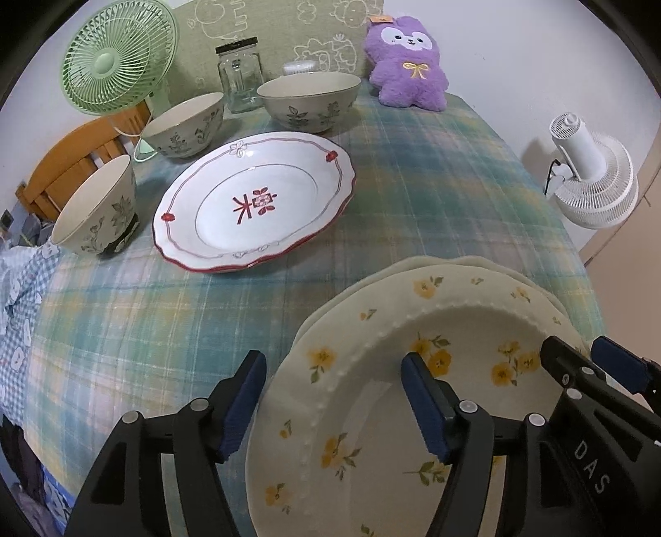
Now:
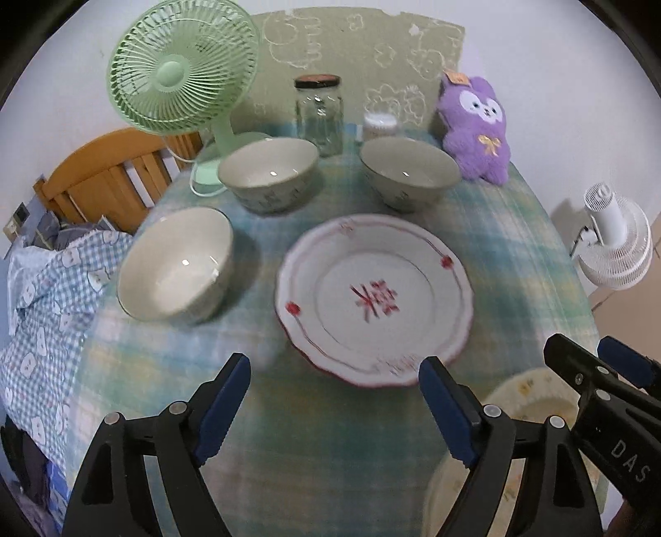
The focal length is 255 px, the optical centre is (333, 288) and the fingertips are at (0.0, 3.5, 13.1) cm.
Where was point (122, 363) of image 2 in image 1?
[61, 305]
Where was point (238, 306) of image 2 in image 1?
[142, 234]
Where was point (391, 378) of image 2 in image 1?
[231, 260]
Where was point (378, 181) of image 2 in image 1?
[271, 105]
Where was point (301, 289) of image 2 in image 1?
[182, 204]
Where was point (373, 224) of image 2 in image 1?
[262, 142]
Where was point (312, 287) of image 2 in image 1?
[196, 204]
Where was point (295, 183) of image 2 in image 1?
[196, 123]
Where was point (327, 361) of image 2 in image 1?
[175, 252]
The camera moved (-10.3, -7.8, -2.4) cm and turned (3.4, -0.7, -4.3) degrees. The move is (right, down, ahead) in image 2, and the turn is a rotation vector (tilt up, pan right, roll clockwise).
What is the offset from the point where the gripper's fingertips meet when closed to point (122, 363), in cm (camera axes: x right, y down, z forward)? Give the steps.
In image 1: (61, 305)
Lens distortion: too large to triangulate
Depth ≈ 20.2 cm
Right of the camera ≈ -23.6 cm
Down from the camera ≈ 8.4 cm
Offset = (right, down, depth) - fingertips = (-23.6, 8.4, 20.2) - (0.0, 3.5, 13.1) = (-23.6, 4.9, 7.1) cm
Between the fingers? no
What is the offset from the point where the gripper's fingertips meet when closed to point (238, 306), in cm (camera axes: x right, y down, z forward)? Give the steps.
In image 1: (142, 234)
Lens distortion: too large to triangulate
Depth ≈ 24.2 cm
Right of the camera ≈ -9.4 cm
Down from the camera ≈ 1.8 cm
Offset = (right, down, depth) - fingertips = (-9.4, 1.8, 24.2) - (0.0, 3.5, 13.1) = (-9.4, -1.7, 11.1) cm
Between the fingers? no
